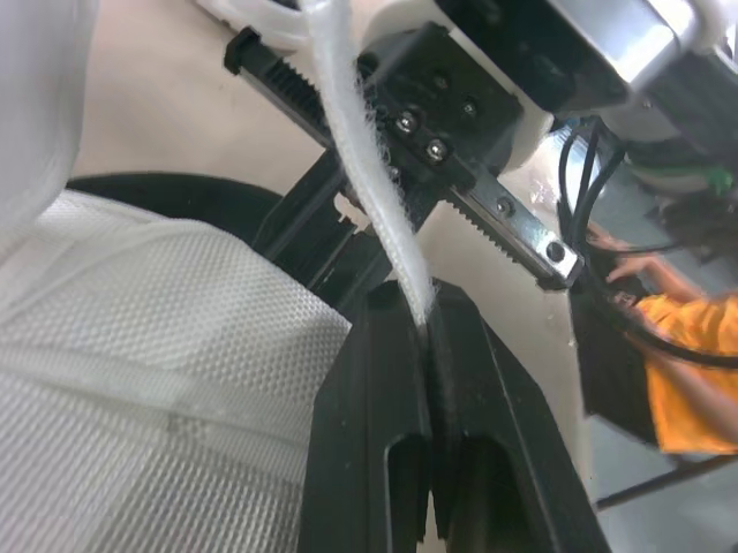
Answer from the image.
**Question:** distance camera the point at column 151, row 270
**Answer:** That's 86 mm.

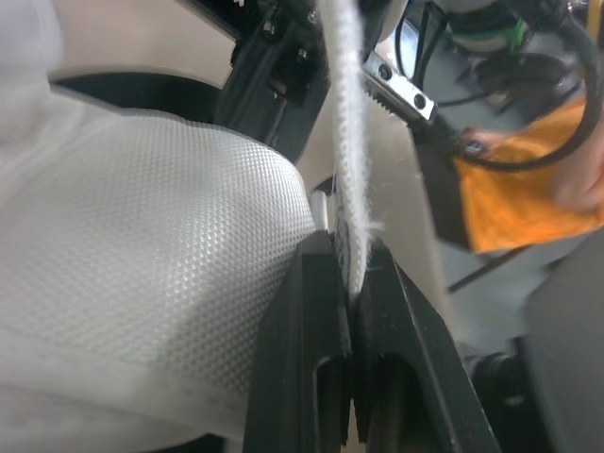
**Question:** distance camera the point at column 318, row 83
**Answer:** That's 135 mm.

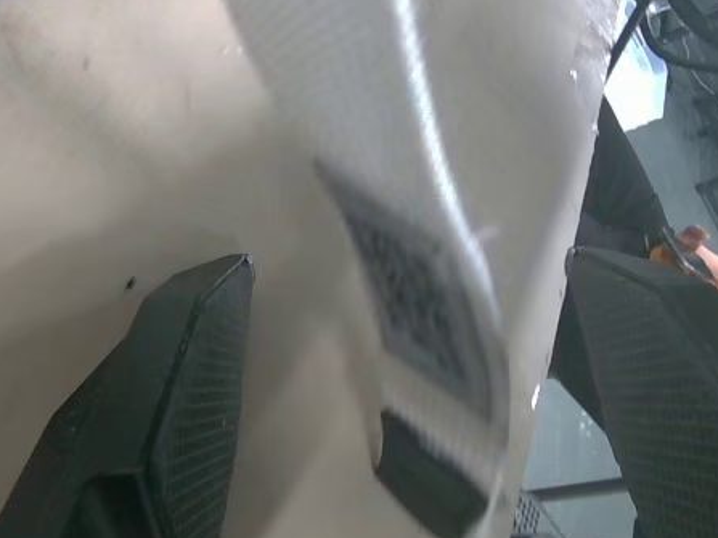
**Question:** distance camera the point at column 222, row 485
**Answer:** That's 81 mm.

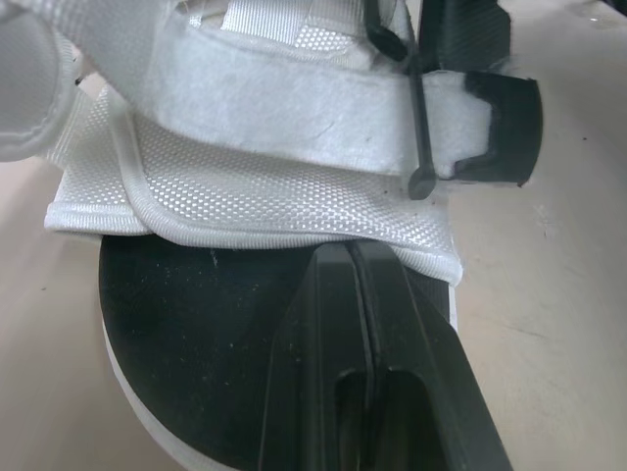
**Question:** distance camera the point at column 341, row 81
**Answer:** That's 80 mm.

